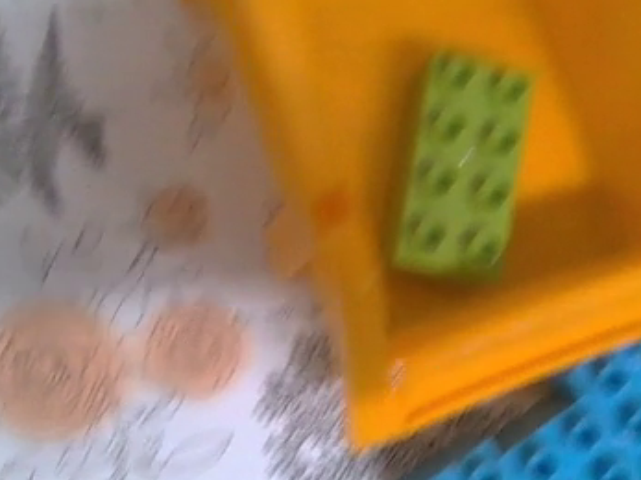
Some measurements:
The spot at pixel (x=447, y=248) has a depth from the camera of 20.4 centimeters.
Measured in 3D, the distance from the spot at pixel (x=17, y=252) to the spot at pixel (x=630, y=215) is 18.4 centimeters.
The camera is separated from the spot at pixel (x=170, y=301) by 20.9 centimeters.
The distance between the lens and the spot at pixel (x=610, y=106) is 22.4 centimeters.
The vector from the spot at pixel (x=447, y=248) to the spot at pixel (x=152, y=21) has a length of 11.3 centimeters.
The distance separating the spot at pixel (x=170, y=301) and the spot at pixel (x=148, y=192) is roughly 3.3 centimeters.
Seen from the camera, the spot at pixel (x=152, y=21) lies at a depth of 22.4 centimeters.
